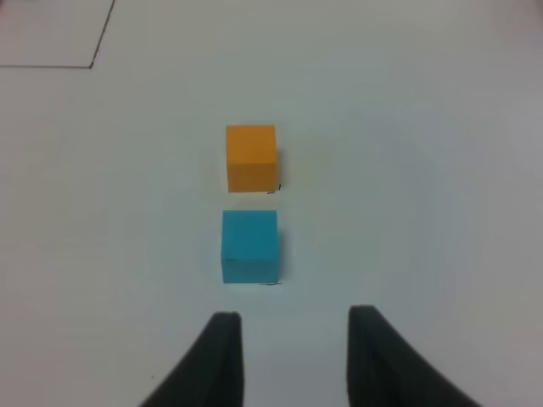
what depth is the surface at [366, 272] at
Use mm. ~401 mm
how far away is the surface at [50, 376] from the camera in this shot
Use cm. ~35.0 cm
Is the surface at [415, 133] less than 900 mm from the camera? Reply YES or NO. YES
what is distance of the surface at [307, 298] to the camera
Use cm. ~38.7 cm
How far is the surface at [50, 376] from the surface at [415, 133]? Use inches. ~14.3 in
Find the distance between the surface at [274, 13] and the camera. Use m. ~0.582 m
